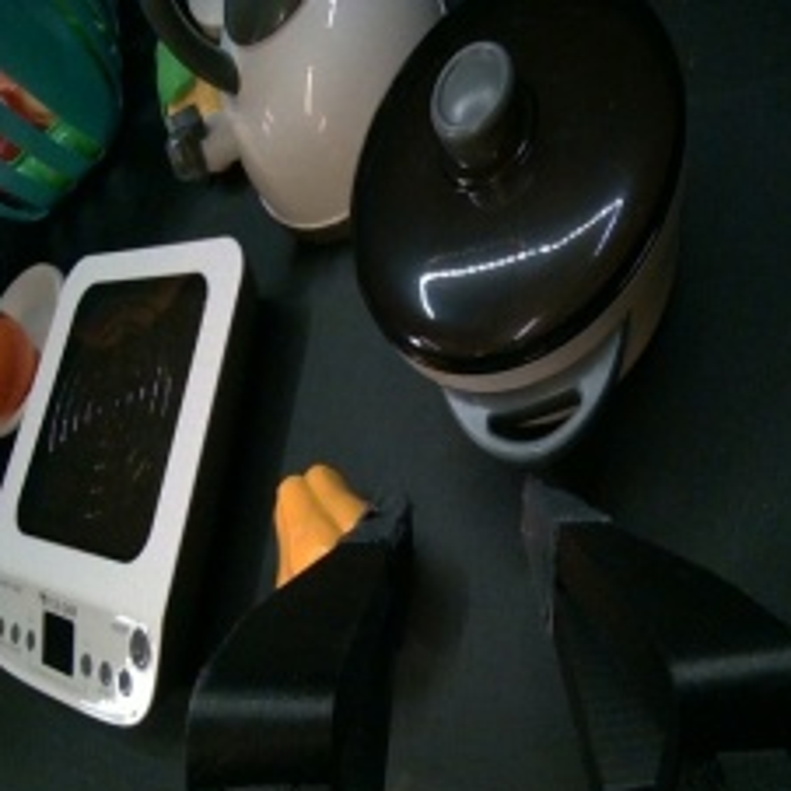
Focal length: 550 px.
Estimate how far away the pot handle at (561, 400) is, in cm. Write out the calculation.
Actual size ≈ 4.6 cm
Edges: (471, 434), (615, 381)
Apparent size = √((615 − 471)² + (434 − 381)²) = 153 px
Depth = focal length × actual size / apparent size = 550 × 4.6 / 153 = 16.5 cm
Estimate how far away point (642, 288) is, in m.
0.162
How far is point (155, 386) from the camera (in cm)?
27.5
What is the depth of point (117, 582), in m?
0.254
